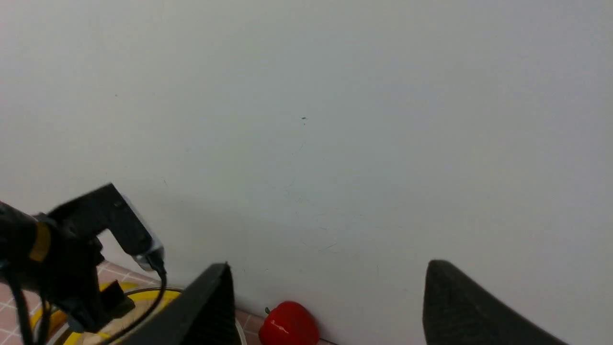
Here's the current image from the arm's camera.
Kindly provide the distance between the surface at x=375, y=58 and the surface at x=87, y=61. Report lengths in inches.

15.1

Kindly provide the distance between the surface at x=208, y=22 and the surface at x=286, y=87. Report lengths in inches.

4.4

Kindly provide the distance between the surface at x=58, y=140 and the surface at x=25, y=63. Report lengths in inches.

4.7

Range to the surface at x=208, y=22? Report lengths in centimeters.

48.7

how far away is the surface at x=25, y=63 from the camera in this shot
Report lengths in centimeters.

60.9

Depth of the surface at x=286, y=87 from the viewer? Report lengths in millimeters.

505

